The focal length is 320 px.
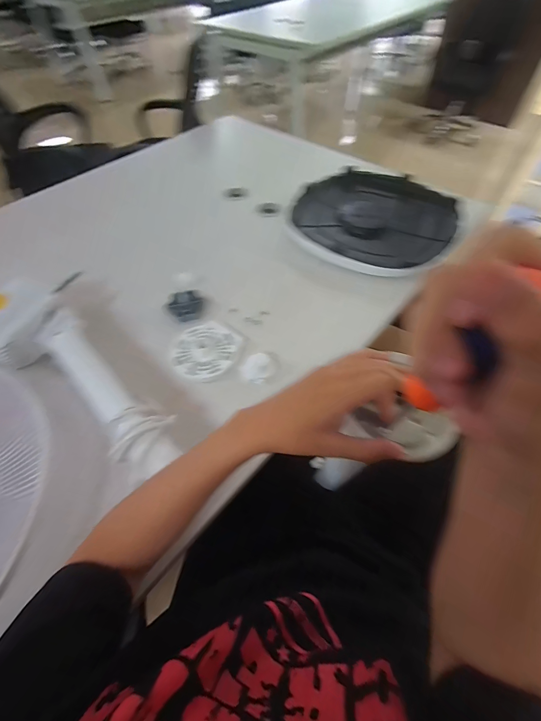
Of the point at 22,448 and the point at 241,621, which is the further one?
the point at 22,448

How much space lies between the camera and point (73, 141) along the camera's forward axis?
6.665 ft

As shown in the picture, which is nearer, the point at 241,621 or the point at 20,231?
the point at 241,621

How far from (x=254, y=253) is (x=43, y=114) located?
190.4cm

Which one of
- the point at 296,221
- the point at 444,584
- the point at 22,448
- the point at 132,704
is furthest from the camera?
the point at 296,221

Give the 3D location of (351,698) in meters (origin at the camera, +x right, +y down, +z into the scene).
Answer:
(0.063, 0.266, 0.252)

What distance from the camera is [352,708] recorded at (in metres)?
0.243

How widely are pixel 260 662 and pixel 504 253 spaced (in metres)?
0.365

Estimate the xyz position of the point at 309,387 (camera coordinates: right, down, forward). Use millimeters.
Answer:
(36, 25, 296)

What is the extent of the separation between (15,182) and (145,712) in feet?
7.250

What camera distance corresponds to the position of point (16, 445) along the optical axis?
45.8cm

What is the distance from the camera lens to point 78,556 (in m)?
0.330

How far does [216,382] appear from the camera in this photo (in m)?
0.542

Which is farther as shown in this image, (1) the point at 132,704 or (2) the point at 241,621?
(2) the point at 241,621

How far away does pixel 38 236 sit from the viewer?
3.285ft

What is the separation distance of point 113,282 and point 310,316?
1.397ft

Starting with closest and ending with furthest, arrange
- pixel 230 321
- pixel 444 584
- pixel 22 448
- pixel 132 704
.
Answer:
pixel 132 704 < pixel 444 584 < pixel 22 448 < pixel 230 321

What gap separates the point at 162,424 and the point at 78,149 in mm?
2396

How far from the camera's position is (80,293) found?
2.076ft

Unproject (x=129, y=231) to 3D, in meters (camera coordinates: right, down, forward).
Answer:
(-0.306, -0.280, 0.696)

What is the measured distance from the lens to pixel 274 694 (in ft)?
0.854

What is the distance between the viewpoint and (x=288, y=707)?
0.826 ft

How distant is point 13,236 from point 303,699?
52.13 inches
